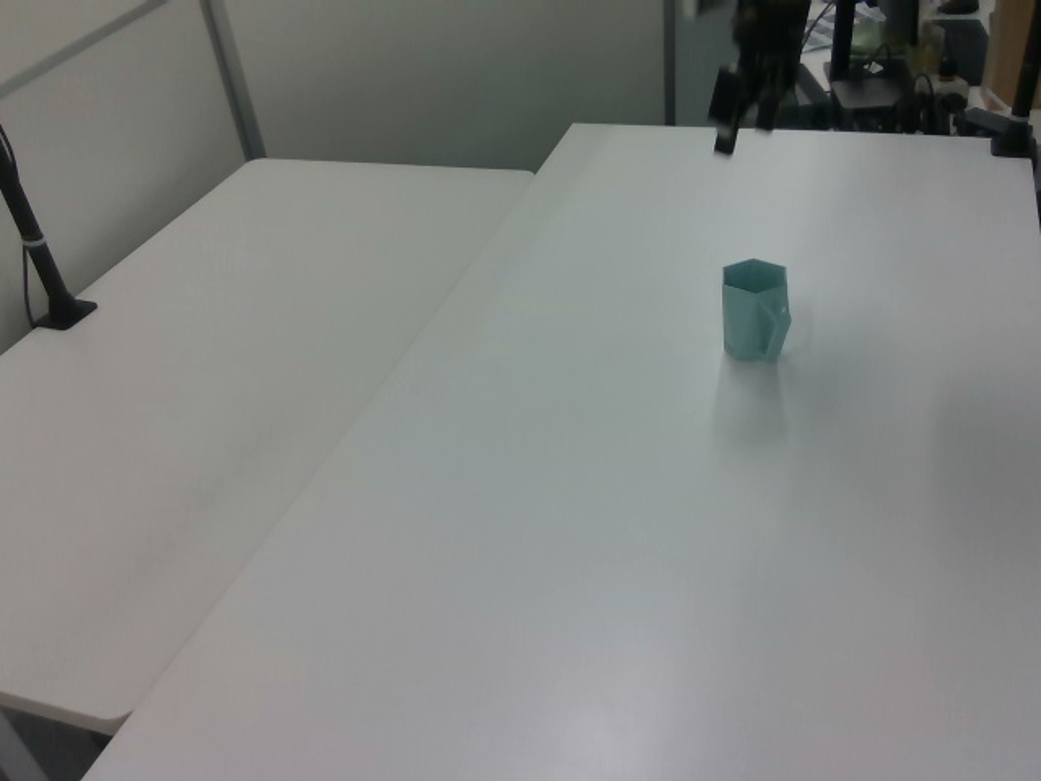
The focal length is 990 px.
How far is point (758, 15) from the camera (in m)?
1.03
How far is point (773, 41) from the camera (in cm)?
103.3
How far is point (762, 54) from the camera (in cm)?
105.2
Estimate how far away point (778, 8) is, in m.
1.02
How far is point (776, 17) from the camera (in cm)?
101.8
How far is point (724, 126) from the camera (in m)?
1.09
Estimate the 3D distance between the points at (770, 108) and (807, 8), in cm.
14.1
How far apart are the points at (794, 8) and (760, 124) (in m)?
0.17
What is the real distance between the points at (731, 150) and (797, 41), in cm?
13.0
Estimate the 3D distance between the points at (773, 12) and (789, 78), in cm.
13.5
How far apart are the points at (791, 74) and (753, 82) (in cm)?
9.1
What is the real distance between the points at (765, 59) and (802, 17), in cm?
5.7
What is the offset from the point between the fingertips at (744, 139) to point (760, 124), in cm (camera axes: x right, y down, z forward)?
2.5, -2.4, 2.6
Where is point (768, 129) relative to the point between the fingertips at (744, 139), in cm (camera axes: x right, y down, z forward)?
3.4, -1.7, 2.2
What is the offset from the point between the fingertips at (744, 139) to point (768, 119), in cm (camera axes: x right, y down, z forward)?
3.2, -2.7, 1.7
